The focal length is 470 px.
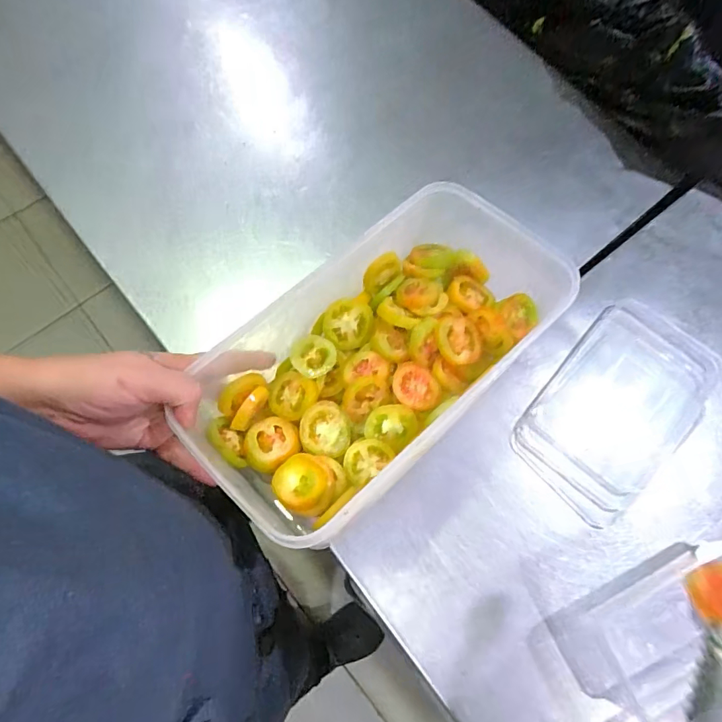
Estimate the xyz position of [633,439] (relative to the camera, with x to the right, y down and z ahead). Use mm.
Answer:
(267, 77, 462)

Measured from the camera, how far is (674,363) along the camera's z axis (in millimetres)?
487

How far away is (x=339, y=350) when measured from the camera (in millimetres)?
425

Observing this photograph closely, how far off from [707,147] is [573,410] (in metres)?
0.36

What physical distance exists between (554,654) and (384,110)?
0.63 meters

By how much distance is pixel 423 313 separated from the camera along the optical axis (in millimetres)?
417

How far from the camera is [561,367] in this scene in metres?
0.48

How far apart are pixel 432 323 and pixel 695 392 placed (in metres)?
0.29

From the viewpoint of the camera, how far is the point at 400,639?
40.8 cm

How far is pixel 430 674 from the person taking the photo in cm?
39.8

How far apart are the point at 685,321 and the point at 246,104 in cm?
74.0

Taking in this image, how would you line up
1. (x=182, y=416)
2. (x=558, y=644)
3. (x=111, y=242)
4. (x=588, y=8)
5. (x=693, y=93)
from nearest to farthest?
(x=182, y=416) → (x=558, y=644) → (x=693, y=93) → (x=588, y=8) → (x=111, y=242)

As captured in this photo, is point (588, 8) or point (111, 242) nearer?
point (588, 8)

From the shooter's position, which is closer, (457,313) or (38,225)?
(457,313)

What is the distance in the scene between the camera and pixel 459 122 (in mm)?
628

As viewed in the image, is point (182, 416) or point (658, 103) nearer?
point (182, 416)

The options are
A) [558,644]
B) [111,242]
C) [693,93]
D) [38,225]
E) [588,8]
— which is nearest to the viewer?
[558,644]

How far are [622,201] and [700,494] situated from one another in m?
0.35

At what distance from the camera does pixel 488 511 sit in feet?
1.46

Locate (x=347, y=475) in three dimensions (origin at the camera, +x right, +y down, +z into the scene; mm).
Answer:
(-11, 91, 374)

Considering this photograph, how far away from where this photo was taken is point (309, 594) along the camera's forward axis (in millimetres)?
1259

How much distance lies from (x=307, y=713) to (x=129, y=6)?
5.823 feet

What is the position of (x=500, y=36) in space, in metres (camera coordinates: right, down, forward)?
(0.199, -0.462, 0.670)
